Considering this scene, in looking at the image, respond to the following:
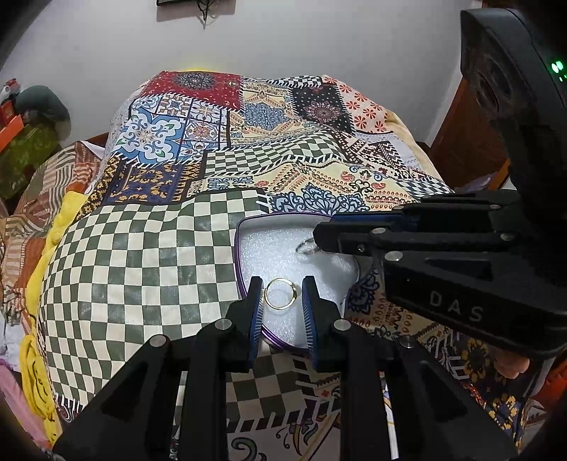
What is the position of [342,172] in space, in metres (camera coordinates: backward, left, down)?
(-0.255, -0.071, -0.069)

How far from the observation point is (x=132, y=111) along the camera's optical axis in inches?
11.49

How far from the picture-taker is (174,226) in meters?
0.16

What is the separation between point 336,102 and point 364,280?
554 mm

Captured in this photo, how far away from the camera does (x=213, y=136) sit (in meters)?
0.35

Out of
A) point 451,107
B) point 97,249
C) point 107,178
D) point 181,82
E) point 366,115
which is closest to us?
point 97,249

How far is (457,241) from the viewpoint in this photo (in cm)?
6.7

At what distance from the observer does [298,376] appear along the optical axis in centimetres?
12.3

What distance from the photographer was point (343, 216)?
0.428 feet

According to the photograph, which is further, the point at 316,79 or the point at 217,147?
the point at 316,79

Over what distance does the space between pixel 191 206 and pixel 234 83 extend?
468 mm

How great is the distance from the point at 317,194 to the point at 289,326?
139 mm

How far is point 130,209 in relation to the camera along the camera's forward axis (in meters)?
0.17

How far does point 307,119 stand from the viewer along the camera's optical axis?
1.554 ft

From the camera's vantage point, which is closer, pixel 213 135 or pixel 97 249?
pixel 97 249

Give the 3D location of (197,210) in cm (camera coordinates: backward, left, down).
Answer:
(-17.8, 7.5, -1.5)

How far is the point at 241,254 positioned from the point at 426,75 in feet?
6.55

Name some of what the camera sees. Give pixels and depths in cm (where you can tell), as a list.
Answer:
- silver ring (306, 247)
- patchwork bedspread (149, 269): 14.1 cm
- thin gold ring (281, 293)
- wooden door (468, 142)
